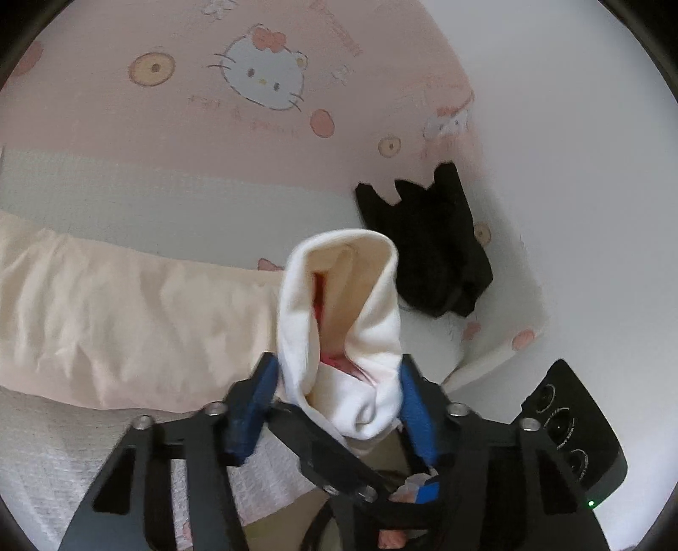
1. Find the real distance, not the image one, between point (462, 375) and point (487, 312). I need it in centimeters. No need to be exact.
Roughly 16 cm.
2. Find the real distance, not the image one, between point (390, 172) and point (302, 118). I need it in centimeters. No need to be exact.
Roughly 26 cm.
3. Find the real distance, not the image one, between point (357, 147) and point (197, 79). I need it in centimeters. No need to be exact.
Roughly 36 cm.
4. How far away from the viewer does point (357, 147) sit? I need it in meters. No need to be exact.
Roughly 0.50 m.
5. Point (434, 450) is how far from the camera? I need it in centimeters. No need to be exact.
Roughly 6 cm.
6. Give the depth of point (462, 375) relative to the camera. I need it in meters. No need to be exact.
Roughly 0.52 m.
